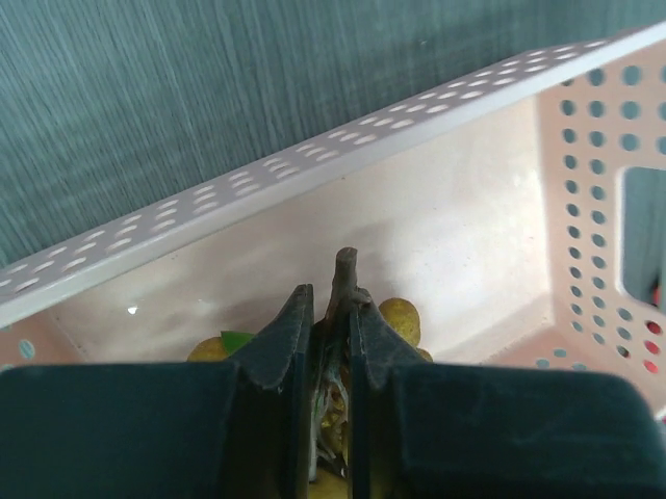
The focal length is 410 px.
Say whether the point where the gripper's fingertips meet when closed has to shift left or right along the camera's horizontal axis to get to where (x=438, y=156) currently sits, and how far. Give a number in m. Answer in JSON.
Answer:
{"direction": "right", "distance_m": 0.058}

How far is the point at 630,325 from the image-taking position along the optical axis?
0.760 ft

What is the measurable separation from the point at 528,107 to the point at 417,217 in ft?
0.28

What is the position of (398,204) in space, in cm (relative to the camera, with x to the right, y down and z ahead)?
(3.4, -2.5, 21.7)

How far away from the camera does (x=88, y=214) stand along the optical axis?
169 mm

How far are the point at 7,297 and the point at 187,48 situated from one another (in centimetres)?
11.1

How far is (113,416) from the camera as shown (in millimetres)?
31

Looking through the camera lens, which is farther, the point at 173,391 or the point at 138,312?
the point at 138,312

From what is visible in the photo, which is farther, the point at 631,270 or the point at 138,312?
the point at 631,270

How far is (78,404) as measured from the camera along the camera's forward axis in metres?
0.03

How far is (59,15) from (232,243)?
0.11 metres

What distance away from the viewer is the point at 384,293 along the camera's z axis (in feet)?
0.77

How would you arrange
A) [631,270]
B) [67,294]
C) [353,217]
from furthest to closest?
[631,270] > [353,217] > [67,294]

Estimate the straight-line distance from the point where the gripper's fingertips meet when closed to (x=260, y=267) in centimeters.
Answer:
6.4

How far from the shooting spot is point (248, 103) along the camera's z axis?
0.17m

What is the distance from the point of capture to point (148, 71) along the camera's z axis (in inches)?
6.24

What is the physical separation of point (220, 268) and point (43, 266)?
75mm

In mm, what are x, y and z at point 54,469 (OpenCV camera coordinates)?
(-20, 16, 29)

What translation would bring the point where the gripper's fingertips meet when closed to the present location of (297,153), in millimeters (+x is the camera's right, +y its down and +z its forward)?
(-12, -54, 6)

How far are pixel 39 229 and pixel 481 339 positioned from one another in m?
0.26

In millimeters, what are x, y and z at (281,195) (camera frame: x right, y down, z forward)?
(-13, -14, 105)

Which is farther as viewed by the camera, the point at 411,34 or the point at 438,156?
the point at 438,156

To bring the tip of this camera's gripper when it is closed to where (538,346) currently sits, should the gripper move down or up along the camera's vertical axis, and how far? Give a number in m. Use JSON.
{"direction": "down", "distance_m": 0.050}

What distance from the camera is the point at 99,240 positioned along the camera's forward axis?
13.8cm

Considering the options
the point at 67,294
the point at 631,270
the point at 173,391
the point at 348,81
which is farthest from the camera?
the point at 631,270

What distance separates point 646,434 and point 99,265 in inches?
4.24

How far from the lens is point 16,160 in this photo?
0.508 feet
